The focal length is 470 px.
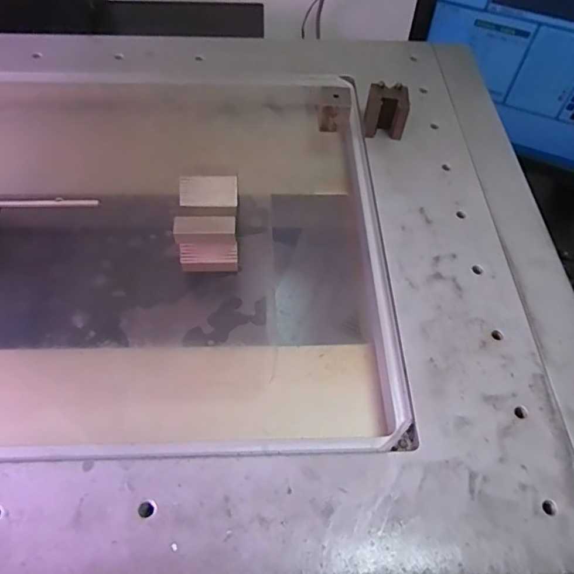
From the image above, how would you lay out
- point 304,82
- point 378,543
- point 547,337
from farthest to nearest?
point 304,82, point 547,337, point 378,543

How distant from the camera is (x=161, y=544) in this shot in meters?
0.229

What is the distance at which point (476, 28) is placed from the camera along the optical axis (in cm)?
47.8

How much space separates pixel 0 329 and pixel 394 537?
256 millimetres

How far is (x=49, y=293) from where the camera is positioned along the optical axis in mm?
299

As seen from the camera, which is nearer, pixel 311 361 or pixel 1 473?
pixel 1 473

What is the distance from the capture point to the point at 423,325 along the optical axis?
0.301 m

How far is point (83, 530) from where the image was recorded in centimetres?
23.2

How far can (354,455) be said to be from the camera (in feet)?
0.840

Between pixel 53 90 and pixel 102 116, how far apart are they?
0.051 m

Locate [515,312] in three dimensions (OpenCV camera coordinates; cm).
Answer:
(14.9, 1.7, 30.7)

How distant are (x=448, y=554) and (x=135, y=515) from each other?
15.7 centimetres

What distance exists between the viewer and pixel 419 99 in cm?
42.0

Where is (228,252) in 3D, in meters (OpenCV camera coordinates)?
(-0.038, -0.023, 0.306)

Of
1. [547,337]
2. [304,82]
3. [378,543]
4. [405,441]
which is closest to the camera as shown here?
[378,543]

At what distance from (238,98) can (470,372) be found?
0.303 metres

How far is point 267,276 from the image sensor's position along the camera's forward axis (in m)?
0.315

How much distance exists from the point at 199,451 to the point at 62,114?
0.308 m

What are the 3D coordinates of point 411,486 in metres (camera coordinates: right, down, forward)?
(0.066, 0.106, 0.249)

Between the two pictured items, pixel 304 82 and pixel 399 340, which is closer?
pixel 399 340

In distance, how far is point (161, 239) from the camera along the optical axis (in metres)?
0.329

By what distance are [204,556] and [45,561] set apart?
75 mm

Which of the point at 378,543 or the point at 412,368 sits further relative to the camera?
the point at 412,368
